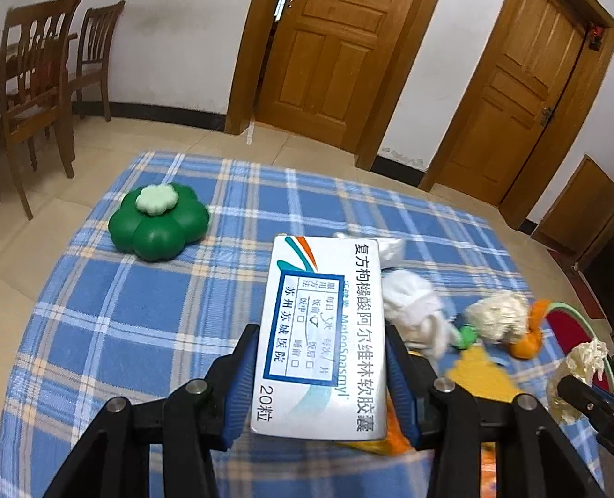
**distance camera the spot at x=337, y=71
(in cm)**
161.9 cm

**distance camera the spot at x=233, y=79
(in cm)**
150.3 cm

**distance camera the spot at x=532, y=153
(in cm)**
168.1 cm

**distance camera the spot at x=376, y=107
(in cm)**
158.6 cm

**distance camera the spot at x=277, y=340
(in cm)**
10.4 cm

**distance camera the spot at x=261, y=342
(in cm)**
10.4 cm

